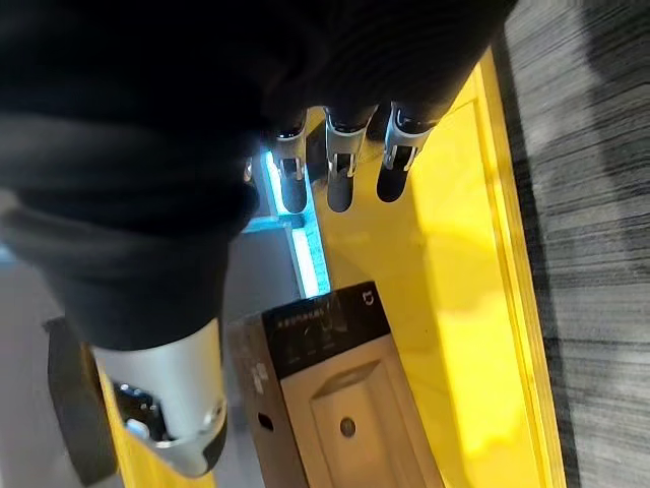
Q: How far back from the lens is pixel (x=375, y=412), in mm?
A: about 543 millimetres
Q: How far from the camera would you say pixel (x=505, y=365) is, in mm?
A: about 426 millimetres
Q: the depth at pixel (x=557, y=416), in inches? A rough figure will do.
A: about 21 inches
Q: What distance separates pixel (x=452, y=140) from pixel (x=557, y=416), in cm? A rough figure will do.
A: about 51 centimetres
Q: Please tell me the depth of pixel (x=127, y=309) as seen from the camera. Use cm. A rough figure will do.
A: about 6 centimetres
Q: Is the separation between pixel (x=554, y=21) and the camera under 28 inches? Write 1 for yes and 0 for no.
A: 1
